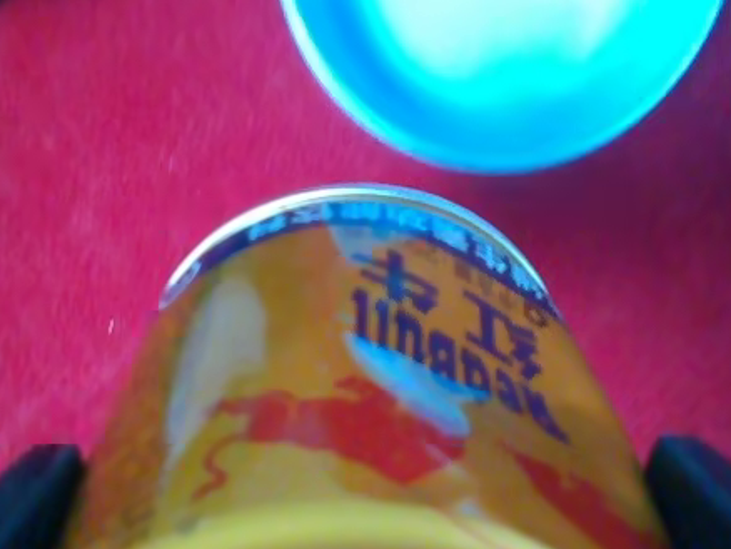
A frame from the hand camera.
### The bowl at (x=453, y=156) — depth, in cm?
26.4cm

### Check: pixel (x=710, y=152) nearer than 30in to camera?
yes

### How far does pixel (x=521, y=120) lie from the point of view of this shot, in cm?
28.3cm

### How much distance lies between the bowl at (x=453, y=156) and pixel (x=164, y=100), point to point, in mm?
93mm

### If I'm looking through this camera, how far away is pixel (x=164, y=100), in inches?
11.8in

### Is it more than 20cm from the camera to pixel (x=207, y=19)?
yes

